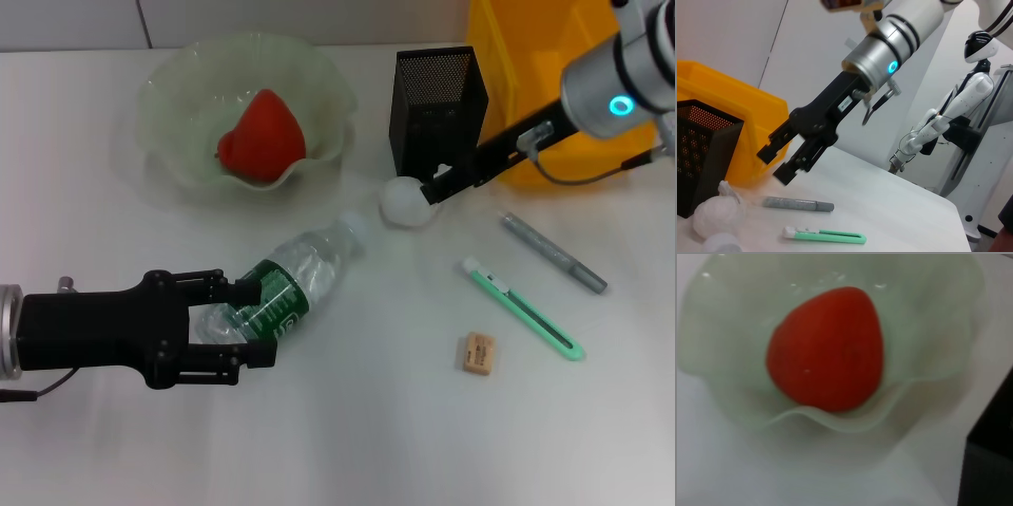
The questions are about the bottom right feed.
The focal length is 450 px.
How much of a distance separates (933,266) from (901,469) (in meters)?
0.156

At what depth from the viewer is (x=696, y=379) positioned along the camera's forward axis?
1.221 feet

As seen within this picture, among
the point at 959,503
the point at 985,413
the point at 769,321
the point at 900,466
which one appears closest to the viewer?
the point at 985,413

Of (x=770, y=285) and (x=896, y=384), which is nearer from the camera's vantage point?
(x=896, y=384)

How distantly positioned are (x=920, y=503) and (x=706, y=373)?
17.4 cm

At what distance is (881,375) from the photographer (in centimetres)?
32.7

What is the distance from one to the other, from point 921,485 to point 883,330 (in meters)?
0.131

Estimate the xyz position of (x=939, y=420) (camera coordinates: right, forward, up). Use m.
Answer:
(0.066, 0.316, -0.028)

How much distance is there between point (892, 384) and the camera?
331mm

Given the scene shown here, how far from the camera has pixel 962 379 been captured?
1.090 feet

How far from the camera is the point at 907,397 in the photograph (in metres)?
0.331

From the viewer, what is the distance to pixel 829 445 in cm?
31.9

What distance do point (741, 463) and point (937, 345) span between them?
163mm

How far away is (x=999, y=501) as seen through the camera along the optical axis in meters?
0.216

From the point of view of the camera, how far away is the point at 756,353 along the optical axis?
0.365 meters

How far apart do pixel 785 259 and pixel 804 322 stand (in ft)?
0.406

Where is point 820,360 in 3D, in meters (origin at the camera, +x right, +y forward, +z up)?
(-0.016, 0.288, 0.012)

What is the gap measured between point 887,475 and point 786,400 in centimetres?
9.1

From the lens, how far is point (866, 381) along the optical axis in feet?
1.007

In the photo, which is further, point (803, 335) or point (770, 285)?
point (770, 285)

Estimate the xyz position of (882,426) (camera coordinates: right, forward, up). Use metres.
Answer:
(0.027, 0.321, -0.033)

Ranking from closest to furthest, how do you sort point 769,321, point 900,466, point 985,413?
point 985,413 → point 900,466 → point 769,321
